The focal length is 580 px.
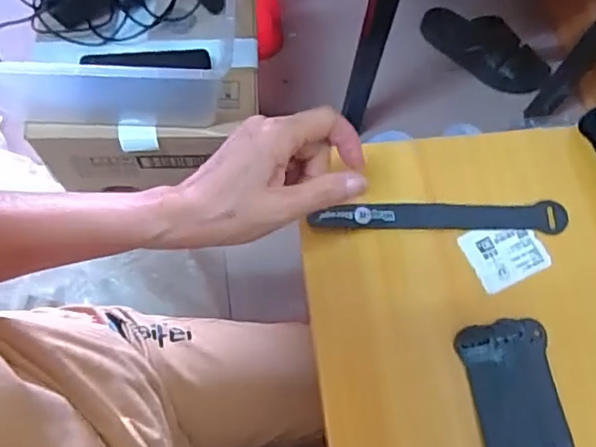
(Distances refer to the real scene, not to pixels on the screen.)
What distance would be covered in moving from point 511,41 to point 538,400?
887 mm

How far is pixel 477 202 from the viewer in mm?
452

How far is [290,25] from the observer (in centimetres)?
125.9

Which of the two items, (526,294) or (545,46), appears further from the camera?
(545,46)

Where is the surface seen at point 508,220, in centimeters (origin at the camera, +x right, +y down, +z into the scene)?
(16.4, -0.2, 45.2)

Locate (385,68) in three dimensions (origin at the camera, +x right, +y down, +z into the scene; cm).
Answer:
(17.0, -30.1, 112.8)

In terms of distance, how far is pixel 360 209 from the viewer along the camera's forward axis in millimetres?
438

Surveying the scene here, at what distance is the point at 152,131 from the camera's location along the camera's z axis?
705 millimetres

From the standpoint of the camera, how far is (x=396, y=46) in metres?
1.134

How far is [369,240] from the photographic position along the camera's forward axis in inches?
17.18

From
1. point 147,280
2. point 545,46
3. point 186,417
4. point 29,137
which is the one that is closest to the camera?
point 186,417

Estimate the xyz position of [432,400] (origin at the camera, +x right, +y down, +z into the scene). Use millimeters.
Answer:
(96, 126, 415)

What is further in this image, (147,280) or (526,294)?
(147,280)

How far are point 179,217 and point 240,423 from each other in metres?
0.238

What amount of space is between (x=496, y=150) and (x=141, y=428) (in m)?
0.338

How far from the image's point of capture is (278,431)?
19.98 inches

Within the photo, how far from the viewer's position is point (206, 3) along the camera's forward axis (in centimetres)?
77.8

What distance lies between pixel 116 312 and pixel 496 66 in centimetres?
88.8

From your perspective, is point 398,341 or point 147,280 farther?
point 147,280

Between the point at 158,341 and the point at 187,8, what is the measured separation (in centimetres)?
46.3

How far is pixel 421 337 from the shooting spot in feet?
1.378

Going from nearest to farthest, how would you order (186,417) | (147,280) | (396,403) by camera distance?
(396,403)
(186,417)
(147,280)

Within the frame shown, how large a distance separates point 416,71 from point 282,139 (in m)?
0.862
